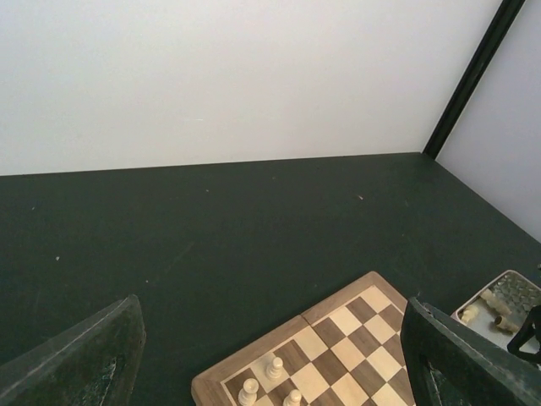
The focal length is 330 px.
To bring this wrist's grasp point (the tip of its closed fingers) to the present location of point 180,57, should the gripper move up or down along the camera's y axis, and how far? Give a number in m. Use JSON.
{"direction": "up", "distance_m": 0.274}

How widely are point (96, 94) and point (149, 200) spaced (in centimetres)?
18.9

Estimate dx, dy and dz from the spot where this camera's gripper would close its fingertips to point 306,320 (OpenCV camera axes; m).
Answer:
(0.040, 0.103, 0.296)

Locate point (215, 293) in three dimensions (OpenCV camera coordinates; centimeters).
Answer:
(-7.3, 11.4, 42.7)

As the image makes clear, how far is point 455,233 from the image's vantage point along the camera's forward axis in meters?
0.62

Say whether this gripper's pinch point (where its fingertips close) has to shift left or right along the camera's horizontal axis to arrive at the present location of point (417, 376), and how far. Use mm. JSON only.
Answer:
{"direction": "right", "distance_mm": 37}

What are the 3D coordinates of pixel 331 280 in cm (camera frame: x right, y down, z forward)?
(8.7, 10.9, 48.0)

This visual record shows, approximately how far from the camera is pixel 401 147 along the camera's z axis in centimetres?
87.5

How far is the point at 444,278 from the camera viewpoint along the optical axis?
52.4 cm

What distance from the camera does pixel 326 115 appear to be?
2.363 ft

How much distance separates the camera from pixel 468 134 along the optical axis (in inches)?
32.05

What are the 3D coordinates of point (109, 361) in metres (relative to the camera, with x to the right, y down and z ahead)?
(-0.039, 0.037, 0.079)

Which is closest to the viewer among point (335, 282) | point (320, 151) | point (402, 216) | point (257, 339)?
point (257, 339)

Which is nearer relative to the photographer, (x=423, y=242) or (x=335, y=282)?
(x=335, y=282)

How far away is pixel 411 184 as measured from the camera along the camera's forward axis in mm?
732

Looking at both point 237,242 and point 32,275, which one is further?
point 237,242

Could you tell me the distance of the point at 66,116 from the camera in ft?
1.76

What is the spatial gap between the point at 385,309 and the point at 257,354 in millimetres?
181

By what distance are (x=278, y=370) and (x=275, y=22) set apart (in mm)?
527

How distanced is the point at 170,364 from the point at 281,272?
0.617 feet

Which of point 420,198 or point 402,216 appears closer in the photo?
point 402,216

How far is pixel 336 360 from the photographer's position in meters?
0.36

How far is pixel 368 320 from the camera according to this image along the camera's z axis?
1.339 ft

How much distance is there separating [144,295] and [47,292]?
110 mm

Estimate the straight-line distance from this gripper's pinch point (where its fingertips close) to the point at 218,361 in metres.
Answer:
0.30

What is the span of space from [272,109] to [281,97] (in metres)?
0.03

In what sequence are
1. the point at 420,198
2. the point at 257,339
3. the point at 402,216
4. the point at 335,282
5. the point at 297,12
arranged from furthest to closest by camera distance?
the point at 420,198 → the point at 402,216 → the point at 297,12 → the point at 335,282 → the point at 257,339
